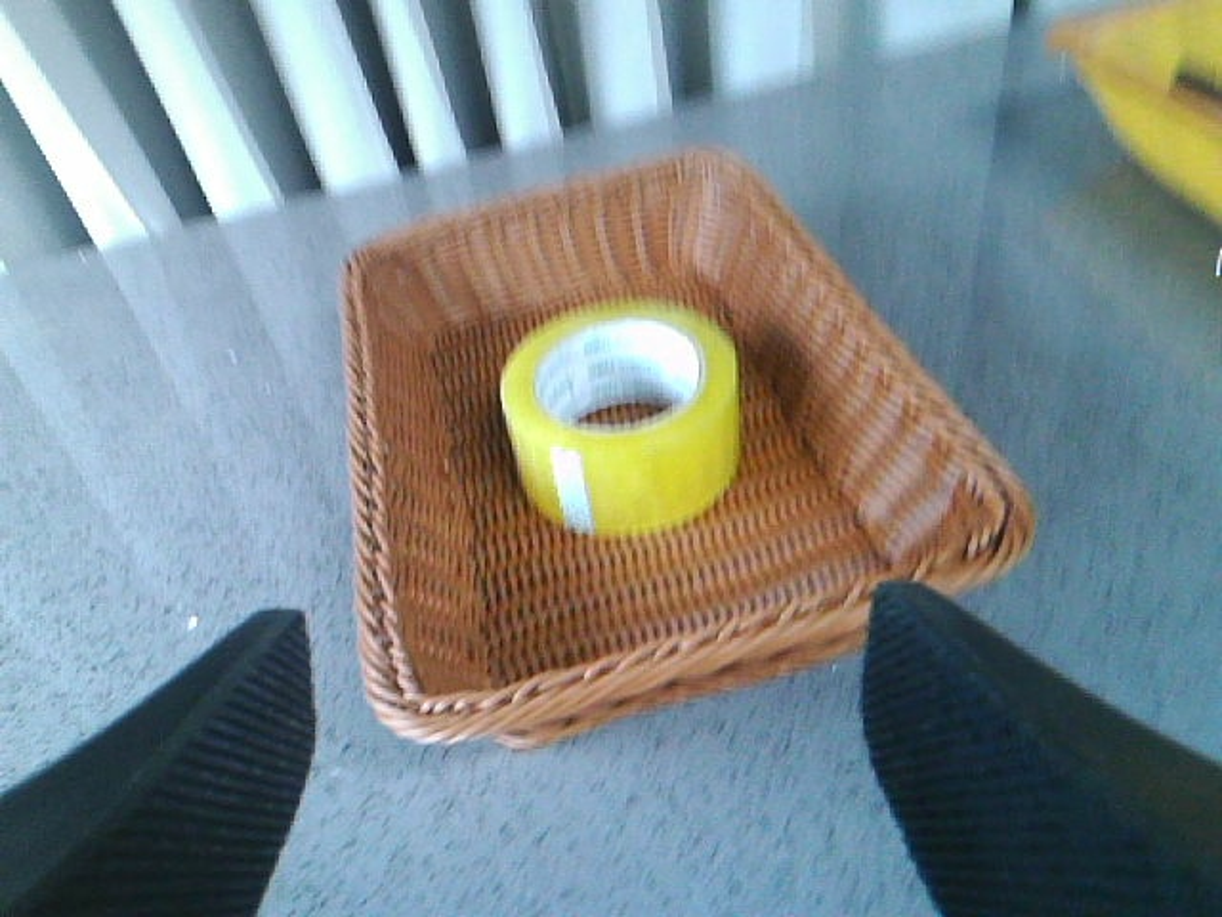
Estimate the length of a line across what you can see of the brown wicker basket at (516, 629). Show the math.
Actual size ≈ 23.9 cm
Edges: (355, 520), (910, 357)
Size in the image = sqrt((910 - 355)^2 + (520 - 357)^2) = 578 px
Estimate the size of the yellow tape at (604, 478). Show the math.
Actual size ≈ 10.2 cm
Edges: (506, 417), (737, 417)
Size in the image = 737 - 506 = 231 px
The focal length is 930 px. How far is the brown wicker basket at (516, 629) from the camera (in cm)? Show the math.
Distance = focal length * actual size / size in the image = 930 * 23.9 / 578 = 38.5 cm
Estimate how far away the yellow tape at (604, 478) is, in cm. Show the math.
Distance = focal length * actual size / size in the image = 930 * 10.2 / 231 = 41.1 cm
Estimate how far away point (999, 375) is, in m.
0.47
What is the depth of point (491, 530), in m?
0.43
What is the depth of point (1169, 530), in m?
0.39
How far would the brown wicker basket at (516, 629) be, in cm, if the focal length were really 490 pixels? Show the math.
Distance = focal length * actual size / size in the image = 490 * 23.9 / 578 = 20.3 cm
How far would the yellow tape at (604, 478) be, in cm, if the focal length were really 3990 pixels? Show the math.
Distance = focal length * actual size / size in the image = 3990 * 10.2 / 231 = 176.2 cm
